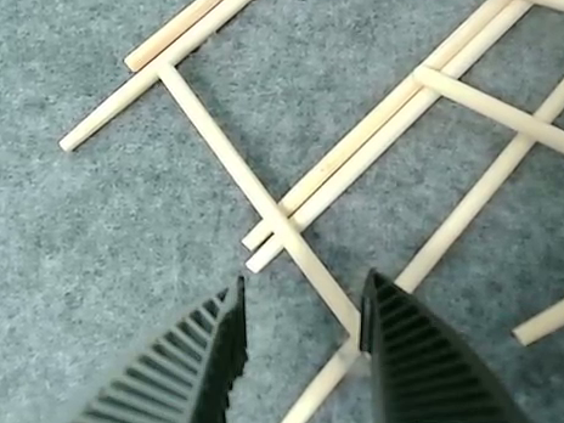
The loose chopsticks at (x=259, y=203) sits 0.164 metres from the camera.
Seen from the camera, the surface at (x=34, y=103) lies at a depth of 0.190 metres.
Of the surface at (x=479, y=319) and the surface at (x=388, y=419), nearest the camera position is the surface at (x=388, y=419).
